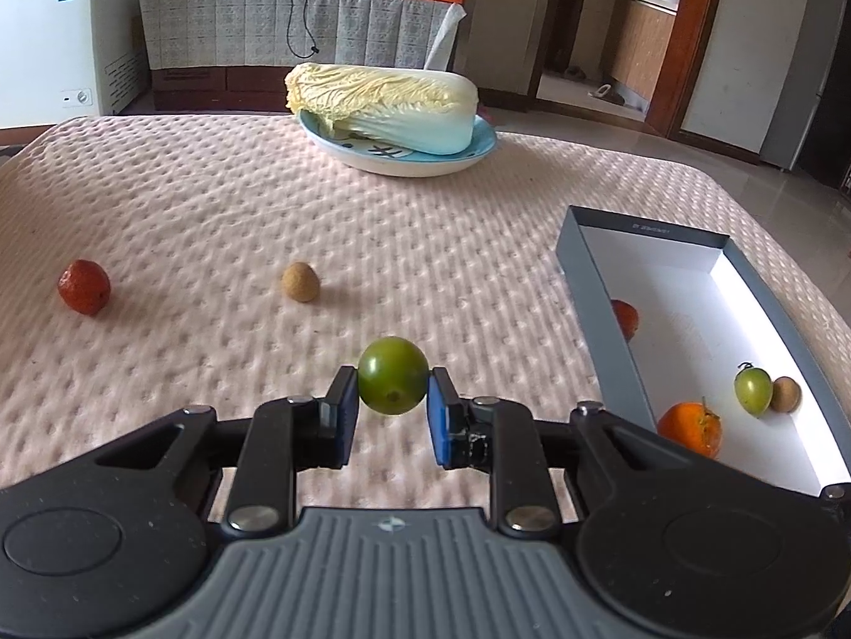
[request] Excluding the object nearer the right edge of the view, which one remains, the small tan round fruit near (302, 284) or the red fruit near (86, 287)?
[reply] the red fruit
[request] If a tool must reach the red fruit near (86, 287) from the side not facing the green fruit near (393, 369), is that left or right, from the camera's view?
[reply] left
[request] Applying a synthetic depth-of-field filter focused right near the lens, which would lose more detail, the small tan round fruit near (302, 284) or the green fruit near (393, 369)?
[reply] the small tan round fruit
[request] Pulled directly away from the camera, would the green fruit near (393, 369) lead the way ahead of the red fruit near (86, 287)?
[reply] no
